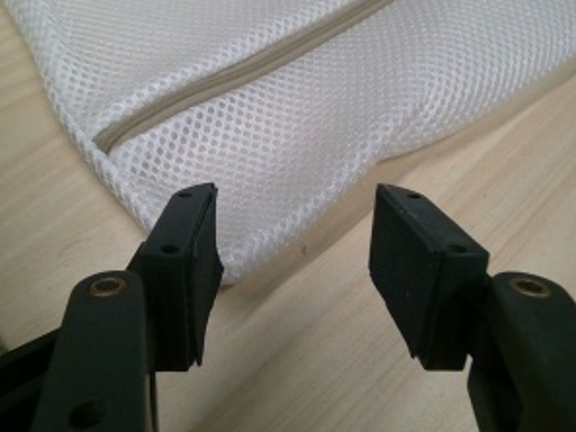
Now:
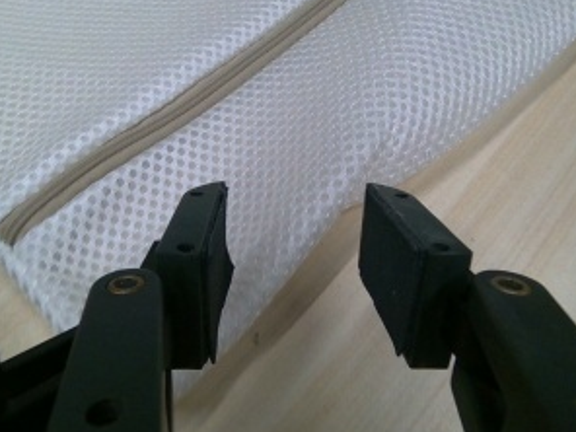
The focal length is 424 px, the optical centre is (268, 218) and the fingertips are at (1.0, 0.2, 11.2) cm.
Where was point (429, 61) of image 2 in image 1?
[462, 49]
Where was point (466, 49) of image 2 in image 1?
[492, 44]
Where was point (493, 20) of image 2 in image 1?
[515, 26]
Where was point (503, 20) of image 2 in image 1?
[523, 27]
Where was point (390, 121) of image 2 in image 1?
[428, 89]
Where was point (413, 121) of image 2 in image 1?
[446, 92]
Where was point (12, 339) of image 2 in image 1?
[100, 229]
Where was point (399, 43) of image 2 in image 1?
[439, 33]
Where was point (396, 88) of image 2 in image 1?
[434, 65]
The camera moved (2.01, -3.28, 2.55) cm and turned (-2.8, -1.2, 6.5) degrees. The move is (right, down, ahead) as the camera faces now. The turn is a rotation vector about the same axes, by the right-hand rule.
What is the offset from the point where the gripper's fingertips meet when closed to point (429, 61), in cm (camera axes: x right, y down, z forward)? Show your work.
In image 1: (462, 49)
Lens distortion: small
Without the rotation = (462, 49) rotated by (2.8, 1.2, -6.5) degrees = (455, 0)
Disparity in y = 0 - 61 = -61 px
Pixels from centre = 0 - 218 = -218 px
Depth = (focal length * move down - pixels from centre * move ahead) / disparity = (424 * (-3.28) - (-218) * 2.55) / (-61) = (-1390.72 - (-555.9)) / (-61) = -834.82 / (-61) = 13.7 cm
Right of the camera = (x - centre x) * depth / focal length = (429 - 268) * 13.7 / 424 = 5.2 cm
Down from the camera = (y - centre y) * depth / focal length = (61 - 218) * 13.7 / 424 = -5.1 cm
Offset = (right, down, depth) - fingertips = (5.2, -5.1, 13.7) - (1.0, 0.2, 11.2) = (4.2, -5.3, 2.5) cm
Is that point where the fingertips would close? no
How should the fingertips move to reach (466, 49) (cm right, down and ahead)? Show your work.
In image 1: (492, 44)
Lens distortion: small
Without the rotation = (492, 44) rotated by (2.8, 1.2, -6.5) degrees = (486, -9)
Disparity in y = -9 - 49 = -58 px
Pixels from centre = -9 - 218 = -227 px
Depth = (focal length * move down - pixels from centre * move ahead) / disparity = (424 * (-3.28) - (-227) * 2.55) / (-58) = (-1390.72 - (-578.85)) / (-58) = -811.87 / (-58) = 14.0 cm
Right of the camera = (x - centre x) * depth / focal length = (466 - 268) * 14.0 / 424 = 6.5 cm
Down from the camera = (y - centre y) * depth / focal length = (49 - 218) * 14.0 / 424 = -5.6 cm
Offset = (right, down, depth) - fingertips = (6.5, -5.6, 14.0) - (1.0, 0.2, 11.2) = (5.5, -5.8, 2.8) cm
Is that point where the fingertips would close? no
